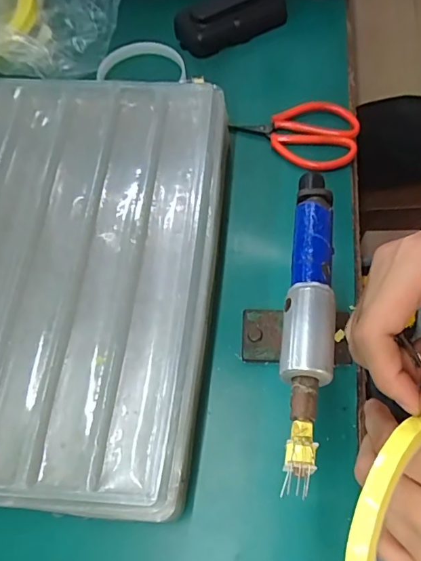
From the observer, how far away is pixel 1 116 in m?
0.423

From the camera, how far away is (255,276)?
19.31 inches

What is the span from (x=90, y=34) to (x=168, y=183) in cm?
19.6

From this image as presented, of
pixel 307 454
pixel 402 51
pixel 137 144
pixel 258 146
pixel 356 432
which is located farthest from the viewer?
pixel 402 51

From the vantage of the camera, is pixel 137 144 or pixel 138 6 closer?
pixel 137 144

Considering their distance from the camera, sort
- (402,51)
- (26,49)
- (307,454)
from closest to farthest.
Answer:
(307,454)
(26,49)
(402,51)

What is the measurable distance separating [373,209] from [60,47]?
1.560ft

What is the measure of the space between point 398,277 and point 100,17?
0.387 meters

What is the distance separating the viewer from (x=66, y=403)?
29.6 cm

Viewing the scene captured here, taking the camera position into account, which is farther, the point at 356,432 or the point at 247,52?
the point at 247,52

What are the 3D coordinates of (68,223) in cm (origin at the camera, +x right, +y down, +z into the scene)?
(-10.0, -3.5, 36.4)

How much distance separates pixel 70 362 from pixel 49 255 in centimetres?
8.7

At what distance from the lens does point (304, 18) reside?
0.532 m

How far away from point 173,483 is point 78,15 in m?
0.422

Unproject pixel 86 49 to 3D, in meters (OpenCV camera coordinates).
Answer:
(-0.109, -0.203, 0.490)

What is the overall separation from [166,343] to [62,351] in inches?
2.67

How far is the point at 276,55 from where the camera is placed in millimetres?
532

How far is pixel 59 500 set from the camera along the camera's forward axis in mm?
254

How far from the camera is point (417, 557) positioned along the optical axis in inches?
7.62

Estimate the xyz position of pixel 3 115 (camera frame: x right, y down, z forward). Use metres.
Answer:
(-0.162, -0.124, 0.424)

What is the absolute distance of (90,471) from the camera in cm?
26.2

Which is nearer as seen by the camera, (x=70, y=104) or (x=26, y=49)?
(x=70, y=104)

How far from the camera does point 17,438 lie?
0.944 feet
